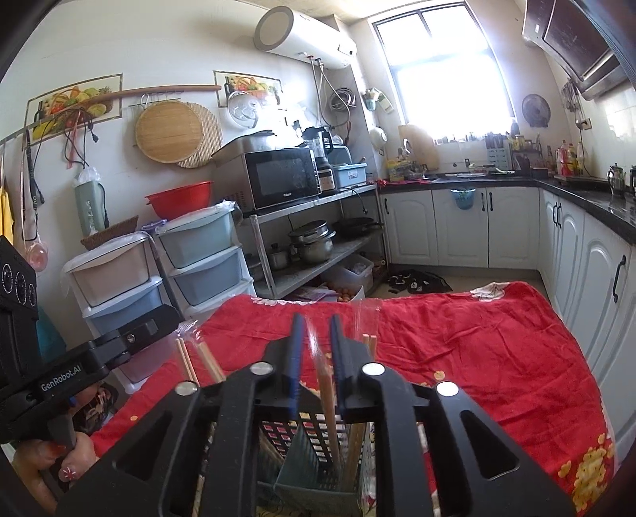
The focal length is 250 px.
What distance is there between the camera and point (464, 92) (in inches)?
60.24

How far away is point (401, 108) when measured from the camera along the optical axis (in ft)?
6.389

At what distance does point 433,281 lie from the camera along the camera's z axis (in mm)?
1705

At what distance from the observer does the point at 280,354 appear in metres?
0.089

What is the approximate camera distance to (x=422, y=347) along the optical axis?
1.158 feet

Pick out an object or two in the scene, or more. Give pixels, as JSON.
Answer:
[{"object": "wrapped chopsticks", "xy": [328, 390]}]

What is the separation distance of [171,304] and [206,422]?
0.932 m

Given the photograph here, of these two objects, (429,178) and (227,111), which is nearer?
(227,111)

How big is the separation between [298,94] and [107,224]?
1.677 meters

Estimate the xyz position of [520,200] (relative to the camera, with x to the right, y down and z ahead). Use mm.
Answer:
(1367, -410, 1165)

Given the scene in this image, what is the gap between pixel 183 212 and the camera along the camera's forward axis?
82.6 cm

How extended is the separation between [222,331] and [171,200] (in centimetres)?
57.1

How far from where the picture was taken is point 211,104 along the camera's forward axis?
1.126 meters

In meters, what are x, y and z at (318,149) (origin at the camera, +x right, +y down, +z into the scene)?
(0.020, -0.676, 1.359)

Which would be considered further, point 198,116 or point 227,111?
point 227,111

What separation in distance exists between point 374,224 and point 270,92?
1.251 meters

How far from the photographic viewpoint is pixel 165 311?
0.138 meters
